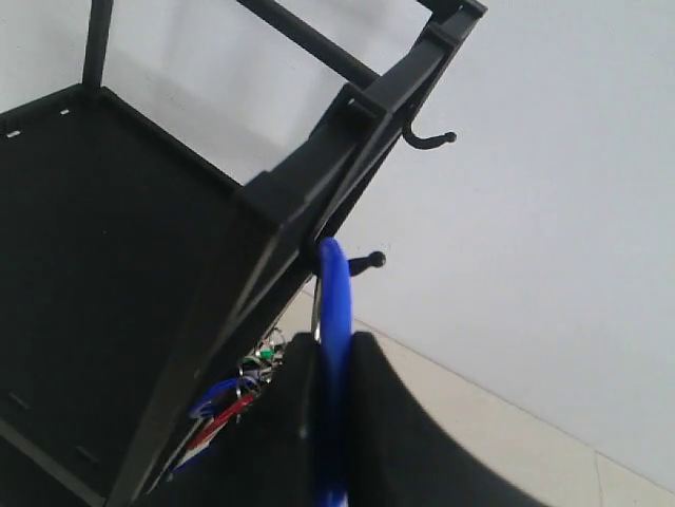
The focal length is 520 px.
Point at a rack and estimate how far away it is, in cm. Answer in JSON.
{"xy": [149, 268], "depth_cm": 34.3}
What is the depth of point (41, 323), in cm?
28.9
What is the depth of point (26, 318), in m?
0.288
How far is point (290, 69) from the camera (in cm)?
46.1
